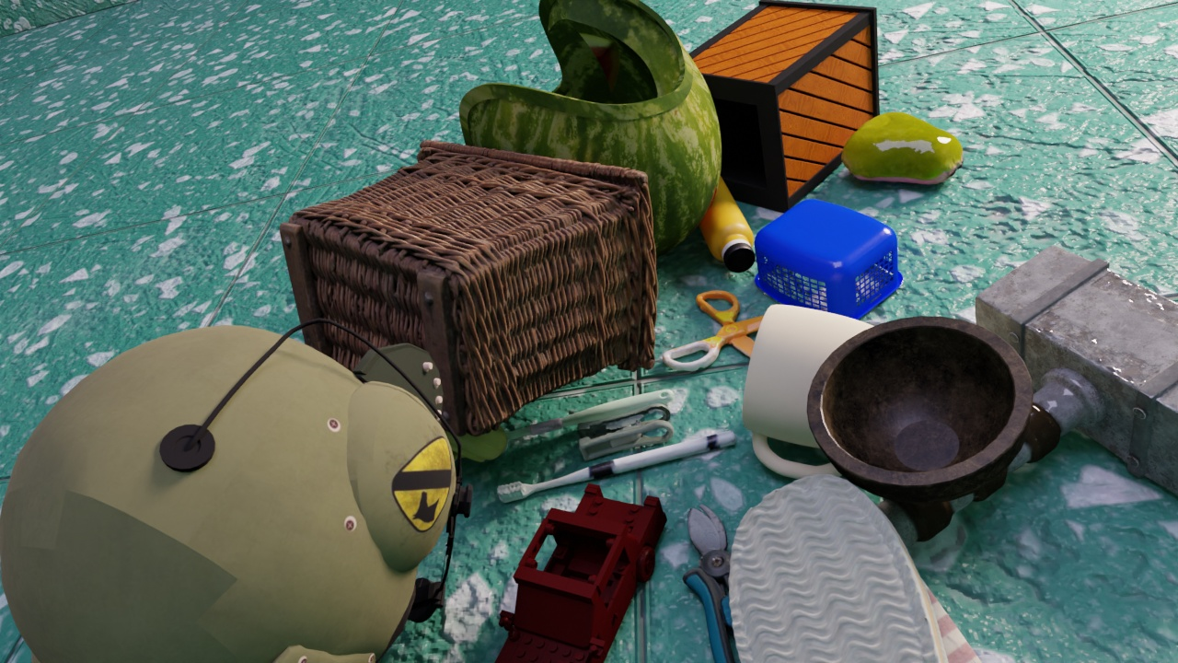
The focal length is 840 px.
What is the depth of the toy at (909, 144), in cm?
83.9
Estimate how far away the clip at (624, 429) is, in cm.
66.2
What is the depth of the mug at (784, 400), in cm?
59.5
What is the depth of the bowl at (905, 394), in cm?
50.1
